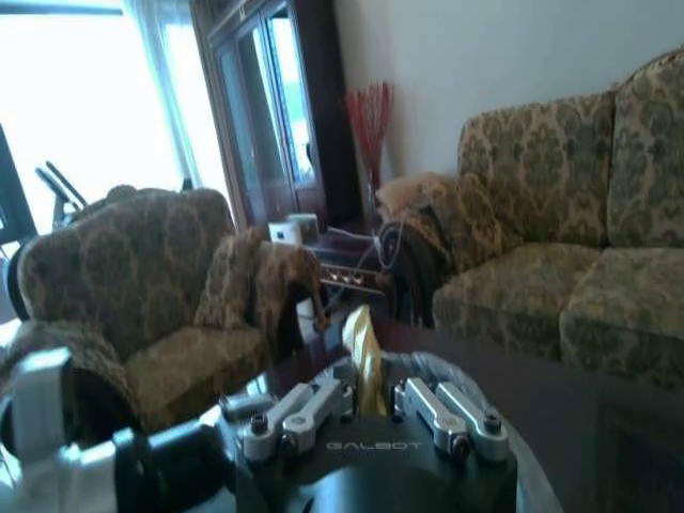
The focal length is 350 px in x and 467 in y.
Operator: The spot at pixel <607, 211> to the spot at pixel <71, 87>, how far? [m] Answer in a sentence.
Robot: I get 4.25 m.
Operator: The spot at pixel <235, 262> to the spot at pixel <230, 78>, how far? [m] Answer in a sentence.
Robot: I get 2.65 m.
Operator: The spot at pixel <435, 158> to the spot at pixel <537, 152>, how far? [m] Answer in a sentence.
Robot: I get 0.88 m.
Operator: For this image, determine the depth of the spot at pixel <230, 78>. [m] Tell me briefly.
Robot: Depth: 3.79 m.
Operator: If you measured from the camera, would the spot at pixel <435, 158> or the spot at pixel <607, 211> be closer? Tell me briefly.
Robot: Should be the spot at pixel <607, 211>.
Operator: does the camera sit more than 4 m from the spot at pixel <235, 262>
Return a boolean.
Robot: false
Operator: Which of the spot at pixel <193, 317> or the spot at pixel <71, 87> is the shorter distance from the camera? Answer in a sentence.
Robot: That would be the spot at pixel <193, 317>.
